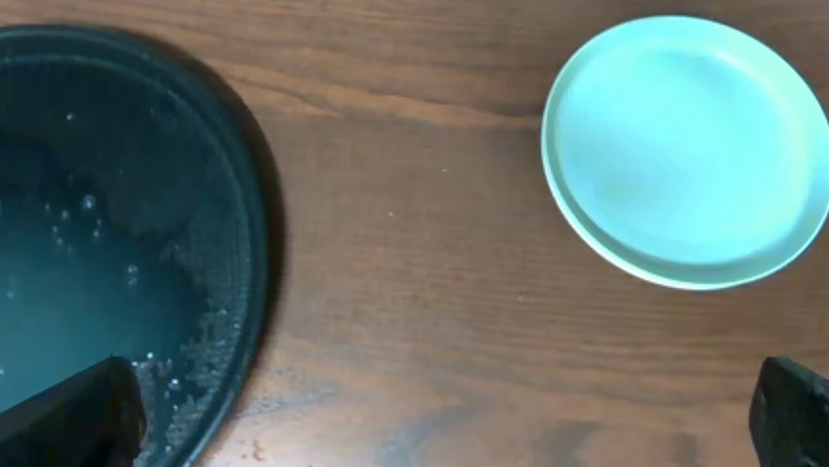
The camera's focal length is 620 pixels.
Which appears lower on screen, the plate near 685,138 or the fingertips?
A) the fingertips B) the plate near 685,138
A) the fingertips
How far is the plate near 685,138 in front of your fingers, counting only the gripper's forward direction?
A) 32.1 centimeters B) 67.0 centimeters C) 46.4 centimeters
A) 32.1 centimeters
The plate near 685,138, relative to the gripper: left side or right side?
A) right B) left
A) right
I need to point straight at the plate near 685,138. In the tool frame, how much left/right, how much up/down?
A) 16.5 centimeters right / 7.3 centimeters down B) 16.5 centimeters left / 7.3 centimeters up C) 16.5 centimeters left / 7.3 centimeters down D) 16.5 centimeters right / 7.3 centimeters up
A) 16.5 centimeters right / 7.3 centimeters down
